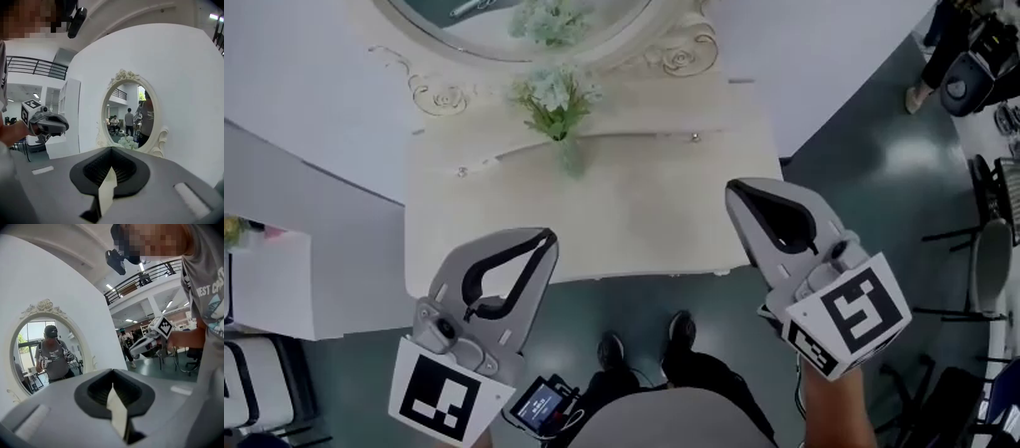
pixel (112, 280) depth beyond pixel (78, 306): 2676mm
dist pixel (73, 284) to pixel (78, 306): 284mm
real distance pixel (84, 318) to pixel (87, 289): 462mm
